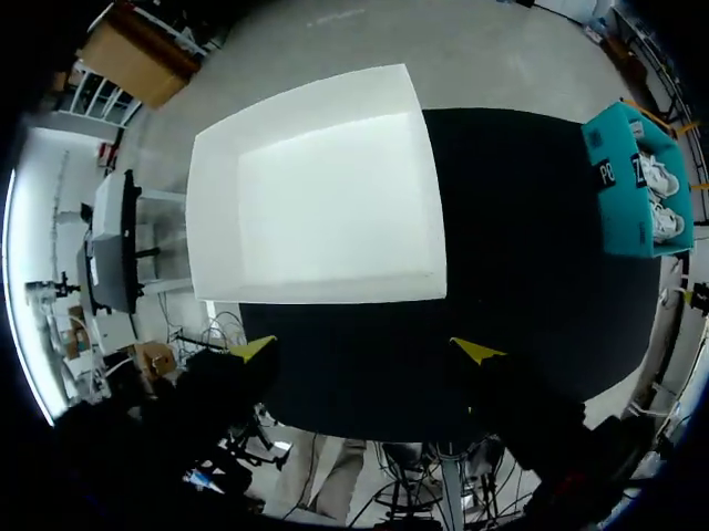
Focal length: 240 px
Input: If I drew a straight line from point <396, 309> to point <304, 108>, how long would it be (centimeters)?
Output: 35.0 centimetres
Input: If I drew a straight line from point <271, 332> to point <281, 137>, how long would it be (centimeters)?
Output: 38.8 centimetres
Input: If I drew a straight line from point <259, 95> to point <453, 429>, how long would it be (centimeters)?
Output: 206.4 centimetres
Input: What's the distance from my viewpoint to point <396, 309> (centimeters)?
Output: 39.3 centimetres
